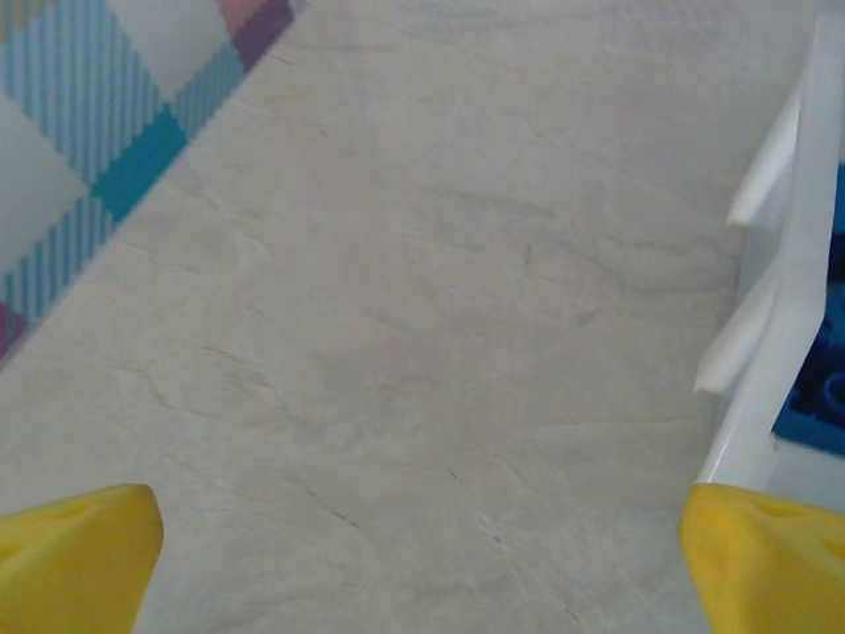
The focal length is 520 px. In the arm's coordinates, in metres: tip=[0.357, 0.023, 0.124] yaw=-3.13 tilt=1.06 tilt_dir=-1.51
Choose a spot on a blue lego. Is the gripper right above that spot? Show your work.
Blue lego: at (816, 391)
Going straight down, the gripper lands at: (443, 590)
Error right in the image ~ 0.118 m
Error up in the image ~ 0.046 m
Image right, in the arm's axes = (cos(yaw), sin(yaw)) = (cos(-3.13), sin(-3.13)) = (-1.000, -0.012)
Image up, in the arm's axes = (-sin(yaw), cos(yaw)) = (0.012, -1.000)
Move = error right * image right + error up * image up = 0.118 * (-1.000, -0.012) + 0.046 * (0.012, -1.000) = (-0.117, -0.047) m
New position = tip + move = (0.357, 0.023) + (-0.117, -0.047) = (0.240, -0.024) m
Distance to move = sqrt((-0.117)**2 + (-0.047)**2) = 0.126 m
Lined up (within 0.02 m)? 0.126 >= 0.02, so no
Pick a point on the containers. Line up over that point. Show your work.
Containers: at (782, 252)
Going straight down, the gripper lands at: (443, 590)
Error right in the image ~ 0.100 m
Error up in the image ~ 0.071 m
Image right, in the arm's axes = (cos(yaw), sin(yaw)) = (cos(-3.13), sin(-3.13)) = (-1.000, -0.012)
Image up, in the arm's axes = (-sin(yaw), cos(yaw)) = (0.012, -1.000)
Move = error right * image right + error up * image up = 0.100 * (-1.000, -0.012) + 0.071 * (0.012, -1.000) = (-0.099, -0.072) m
New position = tip + move = (0.357, 0.023) + (-0.099, -0.072) = (0.258, -0.049) m
Distance to move = sqrt((-0.099)**2 + (-0.072)**2) = 0.122 m
Lined up before moving (within 0.02 m)? 0.122 >= 0.02, so no
